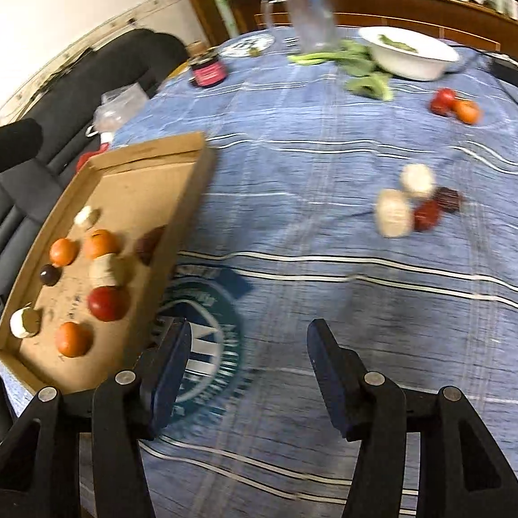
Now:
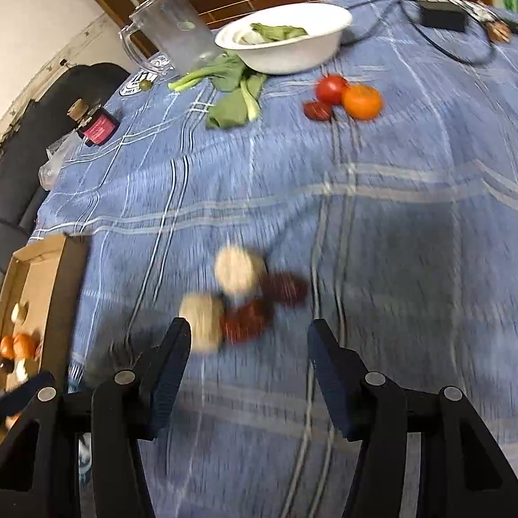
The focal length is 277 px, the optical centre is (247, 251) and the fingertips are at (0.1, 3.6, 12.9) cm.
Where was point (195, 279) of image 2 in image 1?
[371, 187]
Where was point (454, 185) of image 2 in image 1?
out of view
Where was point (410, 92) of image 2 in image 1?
[493, 114]
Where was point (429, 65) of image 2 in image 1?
[503, 101]
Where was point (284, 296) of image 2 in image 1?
[446, 205]
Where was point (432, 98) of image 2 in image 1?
[509, 121]
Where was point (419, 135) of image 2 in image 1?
[503, 139]
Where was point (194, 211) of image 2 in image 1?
[360, 143]
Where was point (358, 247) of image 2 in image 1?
[480, 188]
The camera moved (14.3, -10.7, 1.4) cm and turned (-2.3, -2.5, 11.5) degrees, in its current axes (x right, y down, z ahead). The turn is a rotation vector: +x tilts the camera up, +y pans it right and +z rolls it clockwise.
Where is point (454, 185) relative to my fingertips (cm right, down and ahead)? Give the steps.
Match in image 1: out of view, so can't triangulate
Depth: about 13.4 cm
Right of the camera: about 13.0 cm
Down from the camera: about -4.2 cm
From the fingertips = (right, down, depth) - fingertips = (13.0, -4.2, 13.4) - (0.1, 3.6, 12.9) = (12.9, -7.8, 0.5) cm
Would the fingertips close on that exact spot? no
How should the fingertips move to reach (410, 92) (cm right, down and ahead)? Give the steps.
Match in image 1: (493, 114)
Lens distortion: too large to triangulate
Depth: about 16.5 cm
Right of the camera: about 13.0 cm
Down from the camera: about -12.7 cm
From the fingertips = (right, down, depth) - fingertips = (13.0, -12.7, 16.5) - (0.1, 3.6, 12.9) = (12.9, -16.3, 3.6) cm
Would the fingertips close on that exact spot? no
